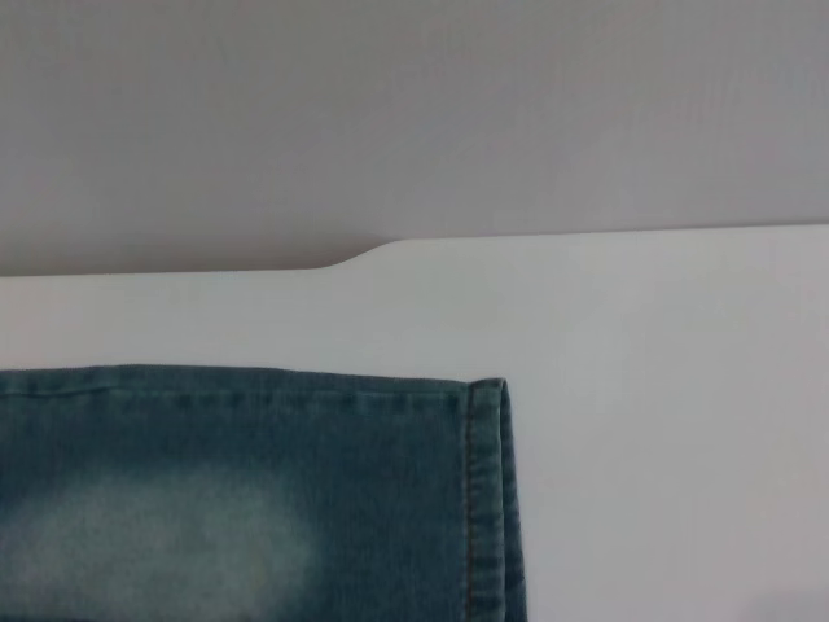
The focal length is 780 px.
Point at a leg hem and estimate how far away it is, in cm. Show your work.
Position in the image: (486, 504)
Edges: (465, 500), (516, 500)
Apparent size = 516 - 465 = 51 px
True size ≈ 2.3 cm
Distance = focal length · true size / apparent size = 780 · 2.3 / 51 = 35.2 cm
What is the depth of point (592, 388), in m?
0.41
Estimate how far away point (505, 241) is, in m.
0.49
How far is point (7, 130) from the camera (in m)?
0.47
